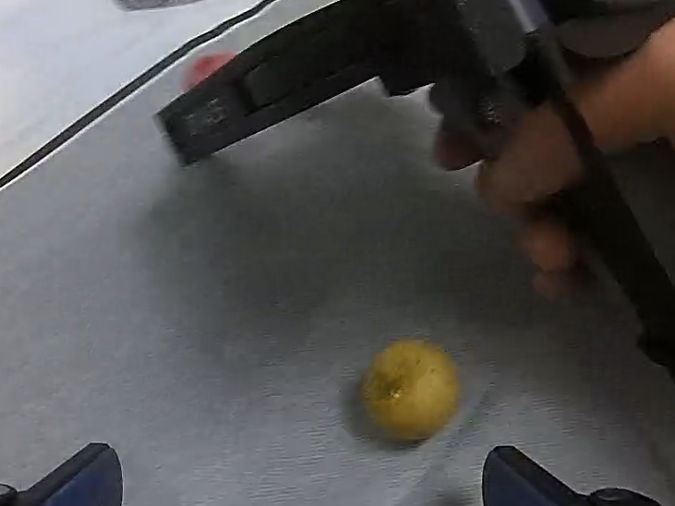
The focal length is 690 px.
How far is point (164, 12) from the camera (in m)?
0.341
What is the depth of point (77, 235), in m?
0.236
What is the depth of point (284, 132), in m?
0.267
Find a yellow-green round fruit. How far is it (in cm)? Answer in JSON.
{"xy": [410, 388], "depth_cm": 17.1}
